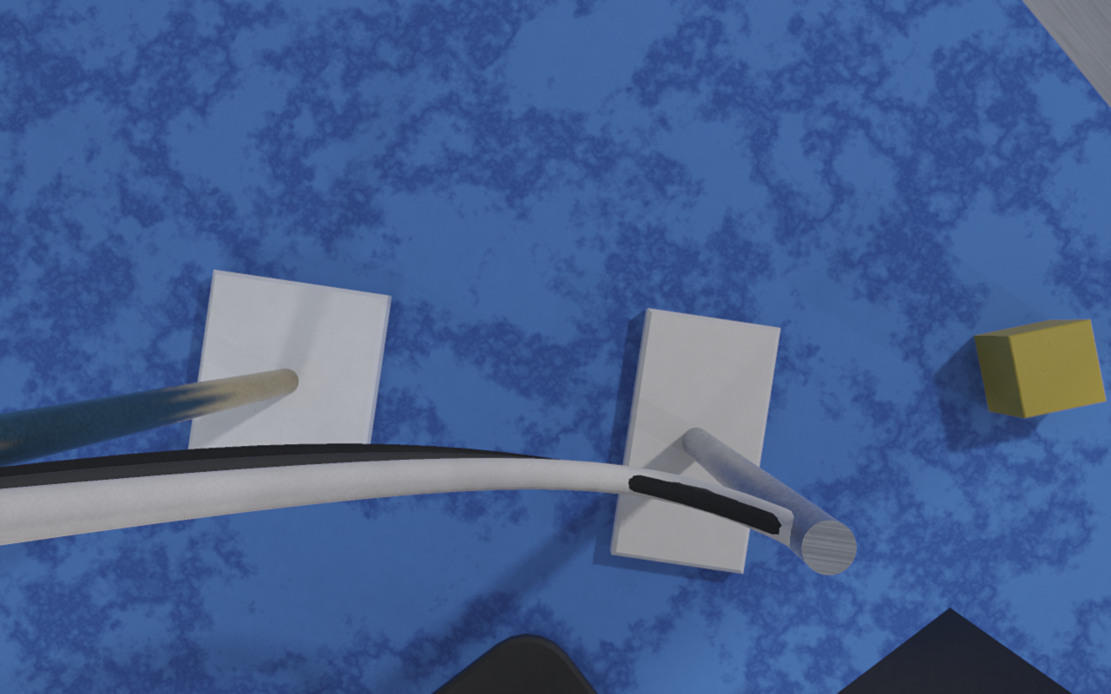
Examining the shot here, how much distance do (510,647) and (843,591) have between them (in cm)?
17.5

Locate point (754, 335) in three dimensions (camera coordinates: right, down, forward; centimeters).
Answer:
(10.0, -0.6, 50.6)

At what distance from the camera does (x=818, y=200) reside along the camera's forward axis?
1.704 ft

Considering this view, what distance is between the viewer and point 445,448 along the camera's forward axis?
327 millimetres

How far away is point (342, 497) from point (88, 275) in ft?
1.100

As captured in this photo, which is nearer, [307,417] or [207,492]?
[207,492]

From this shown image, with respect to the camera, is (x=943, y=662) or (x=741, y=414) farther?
(x=741, y=414)

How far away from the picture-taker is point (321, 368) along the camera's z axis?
1.657 feet

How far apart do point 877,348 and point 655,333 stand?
0.386ft

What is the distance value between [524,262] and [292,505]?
29.6cm

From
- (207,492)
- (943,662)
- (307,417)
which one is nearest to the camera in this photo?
(207,492)

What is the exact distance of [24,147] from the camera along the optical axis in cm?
51.7

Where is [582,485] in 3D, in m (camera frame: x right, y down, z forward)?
(0.009, 0.045, 0.324)

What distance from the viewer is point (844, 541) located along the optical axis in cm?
26.4

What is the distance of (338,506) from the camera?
0.522 meters

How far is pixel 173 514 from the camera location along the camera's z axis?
205mm

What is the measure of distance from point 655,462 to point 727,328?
0.077 m

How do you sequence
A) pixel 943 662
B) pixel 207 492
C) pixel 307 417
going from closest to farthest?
1. pixel 207 492
2. pixel 943 662
3. pixel 307 417

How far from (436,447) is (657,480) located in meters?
0.072

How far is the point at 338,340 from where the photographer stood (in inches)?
19.88

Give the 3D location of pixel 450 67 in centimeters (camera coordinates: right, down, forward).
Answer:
(-5.4, -14.4, 51.7)

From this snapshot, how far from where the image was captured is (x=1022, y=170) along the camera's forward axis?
1.704 ft
